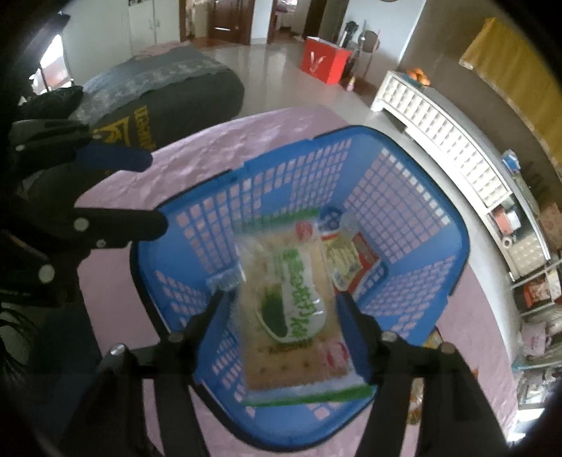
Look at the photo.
Q1. How far does the camera sit from the spot at pixel (415, 134)? I need it in cm.
A1. 113.1

Q2. Using depth, how far is the spot at pixel (215, 152) from the spot at pixel (410, 296)? I need it in cm.
A2. 32.0

Q3. How much distance separates the camera from the spot at pixel (347, 111)? I need it in cm.
A3. 123.7

Q4. Tell me how far into the scene the spot at pixel (410, 296) sits, measured from the camera. I need it in cm.
A4. 17.8

Q5. Measure the spot at pixel (415, 134) to the spot at pixel (445, 246), straight line. I need it in cm.
A5. 140.2

Q6. For this image, determine the depth of the spot at pixel (205, 255). I need it in cm.
A6. 17.1

Q7. Estimate depth: the spot at pixel (445, 246). I need it in cm.
A7. 18.4

